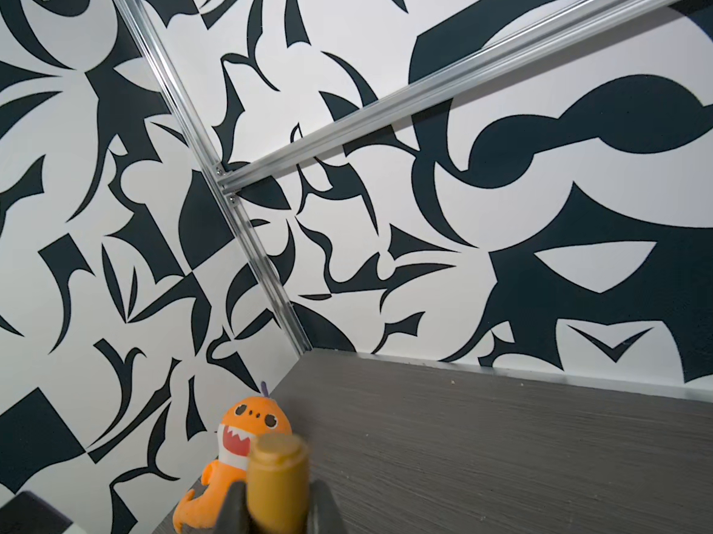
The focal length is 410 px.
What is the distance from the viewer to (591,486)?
48.5cm

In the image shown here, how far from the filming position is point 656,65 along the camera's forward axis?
43.6 centimetres

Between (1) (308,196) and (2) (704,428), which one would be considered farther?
(1) (308,196)

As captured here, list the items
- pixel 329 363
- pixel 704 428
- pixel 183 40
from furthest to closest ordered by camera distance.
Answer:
pixel 329 363
pixel 183 40
pixel 704 428

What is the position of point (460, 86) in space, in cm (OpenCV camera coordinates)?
(11.0, -19.2, 49.4)

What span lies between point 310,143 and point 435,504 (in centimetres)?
50.0

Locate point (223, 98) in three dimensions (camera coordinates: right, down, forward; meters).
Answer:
(-0.253, -0.296, 0.728)

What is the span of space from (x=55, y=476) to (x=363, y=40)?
0.779 metres

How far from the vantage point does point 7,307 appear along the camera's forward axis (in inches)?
21.37

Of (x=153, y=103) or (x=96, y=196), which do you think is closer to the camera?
(x=96, y=196)

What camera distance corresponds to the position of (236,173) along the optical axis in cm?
78.0

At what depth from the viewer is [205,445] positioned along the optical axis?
79.0 cm

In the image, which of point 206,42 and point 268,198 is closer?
point 206,42

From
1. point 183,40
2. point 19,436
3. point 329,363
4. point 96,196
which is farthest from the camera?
point 329,363

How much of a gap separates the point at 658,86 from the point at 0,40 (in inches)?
34.27

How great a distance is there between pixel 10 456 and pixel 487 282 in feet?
2.512

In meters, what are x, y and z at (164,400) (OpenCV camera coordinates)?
(-0.372, 0.243, 0.730)

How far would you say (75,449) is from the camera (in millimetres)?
606

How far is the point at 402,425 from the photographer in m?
0.646

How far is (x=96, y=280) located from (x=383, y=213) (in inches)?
19.96

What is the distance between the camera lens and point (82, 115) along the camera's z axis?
0.645 m

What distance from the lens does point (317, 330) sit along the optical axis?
941mm

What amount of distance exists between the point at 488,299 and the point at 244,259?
0.508m
